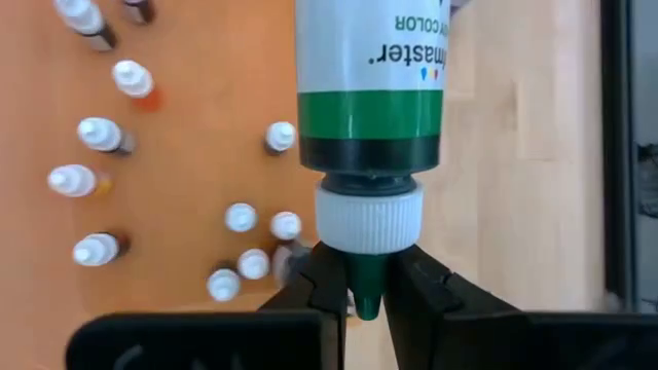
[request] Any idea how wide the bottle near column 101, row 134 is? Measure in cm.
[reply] ~1.8 cm.
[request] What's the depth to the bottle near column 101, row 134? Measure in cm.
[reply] ~17.7 cm.
